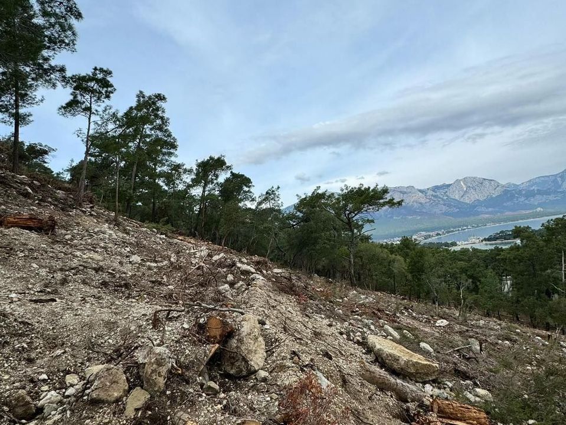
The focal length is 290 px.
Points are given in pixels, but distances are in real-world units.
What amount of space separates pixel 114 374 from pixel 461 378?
5.77m

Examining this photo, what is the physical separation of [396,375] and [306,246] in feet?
80.0

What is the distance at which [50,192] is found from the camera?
1218cm

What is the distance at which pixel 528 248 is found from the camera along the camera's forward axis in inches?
1265

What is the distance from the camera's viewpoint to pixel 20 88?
12461 millimetres

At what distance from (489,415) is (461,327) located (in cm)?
500

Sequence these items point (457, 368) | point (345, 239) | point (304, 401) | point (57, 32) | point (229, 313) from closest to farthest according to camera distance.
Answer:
point (304, 401) < point (229, 313) < point (457, 368) < point (57, 32) < point (345, 239)

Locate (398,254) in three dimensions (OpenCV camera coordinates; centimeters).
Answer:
(1768, 636, 4506)

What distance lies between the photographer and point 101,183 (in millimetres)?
25172

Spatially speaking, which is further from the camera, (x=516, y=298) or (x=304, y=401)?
(x=516, y=298)

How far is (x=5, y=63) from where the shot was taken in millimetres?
9195

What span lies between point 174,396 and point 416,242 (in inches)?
1953

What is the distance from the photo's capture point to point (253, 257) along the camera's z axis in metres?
12.2

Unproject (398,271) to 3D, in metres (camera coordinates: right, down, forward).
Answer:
(13.72, 7.00, 35.16)

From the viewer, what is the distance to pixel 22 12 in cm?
1058

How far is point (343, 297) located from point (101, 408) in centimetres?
752

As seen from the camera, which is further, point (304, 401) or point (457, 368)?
point (457, 368)

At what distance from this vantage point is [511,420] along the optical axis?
451 cm

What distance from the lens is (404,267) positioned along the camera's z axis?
1401 inches

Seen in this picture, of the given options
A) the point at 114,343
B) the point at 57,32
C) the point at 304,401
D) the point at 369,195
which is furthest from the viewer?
the point at 369,195

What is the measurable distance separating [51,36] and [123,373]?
1329cm

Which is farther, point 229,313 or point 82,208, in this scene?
point 82,208

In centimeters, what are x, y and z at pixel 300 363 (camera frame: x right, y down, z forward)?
(24, 212, 414)
